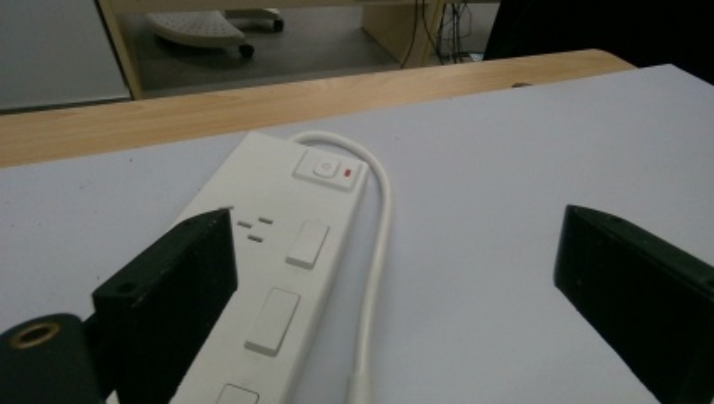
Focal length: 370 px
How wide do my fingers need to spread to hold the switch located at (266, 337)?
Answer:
Approx. 0.013 meters.
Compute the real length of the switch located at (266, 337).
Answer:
Approx. 0.027 meters.
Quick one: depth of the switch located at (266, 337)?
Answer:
Approx. 0.151 meters.
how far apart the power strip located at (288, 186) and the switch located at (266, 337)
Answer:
Approx. 0.092 meters.
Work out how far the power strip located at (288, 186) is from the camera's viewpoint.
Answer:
Approx. 0.216 meters.
